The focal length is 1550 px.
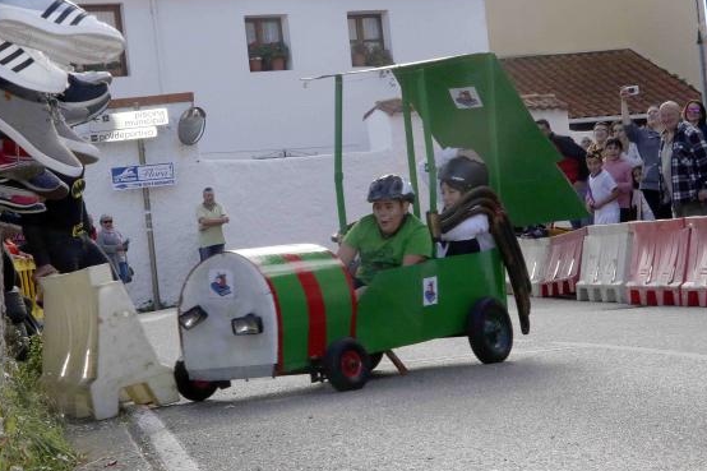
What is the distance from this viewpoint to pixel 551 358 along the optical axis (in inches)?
440

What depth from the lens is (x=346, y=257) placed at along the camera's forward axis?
11362mm

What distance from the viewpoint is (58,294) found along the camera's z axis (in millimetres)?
10238

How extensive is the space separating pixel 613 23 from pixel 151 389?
40863 millimetres

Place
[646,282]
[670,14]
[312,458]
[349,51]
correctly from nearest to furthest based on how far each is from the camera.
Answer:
[312,458] → [646,282] → [349,51] → [670,14]

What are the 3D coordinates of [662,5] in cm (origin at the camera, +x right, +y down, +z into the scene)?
(944, -700, 4697)

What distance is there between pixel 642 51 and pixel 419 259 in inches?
1531

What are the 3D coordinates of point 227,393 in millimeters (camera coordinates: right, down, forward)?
(-905, 1139, 11144)

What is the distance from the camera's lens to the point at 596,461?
22.5 feet

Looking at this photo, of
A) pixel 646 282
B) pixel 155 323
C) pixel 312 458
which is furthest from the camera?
pixel 155 323

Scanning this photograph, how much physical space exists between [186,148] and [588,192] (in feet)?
40.7

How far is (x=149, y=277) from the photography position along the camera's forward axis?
99.2 ft

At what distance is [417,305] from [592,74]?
34.9 meters

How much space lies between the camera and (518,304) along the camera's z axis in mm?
11941

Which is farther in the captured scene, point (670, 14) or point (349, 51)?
point (670, 14)

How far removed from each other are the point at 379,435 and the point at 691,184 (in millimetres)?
9723

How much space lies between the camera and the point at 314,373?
10.5 metres

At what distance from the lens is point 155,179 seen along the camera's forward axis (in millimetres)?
29888

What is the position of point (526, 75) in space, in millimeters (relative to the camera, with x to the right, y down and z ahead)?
(4926, -4545, 43948)

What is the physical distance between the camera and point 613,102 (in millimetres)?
42581

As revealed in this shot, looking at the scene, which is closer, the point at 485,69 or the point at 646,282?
the point at 485,69

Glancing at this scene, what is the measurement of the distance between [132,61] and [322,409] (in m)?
27.2

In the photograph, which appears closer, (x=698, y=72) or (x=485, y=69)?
(x=485, y=69)
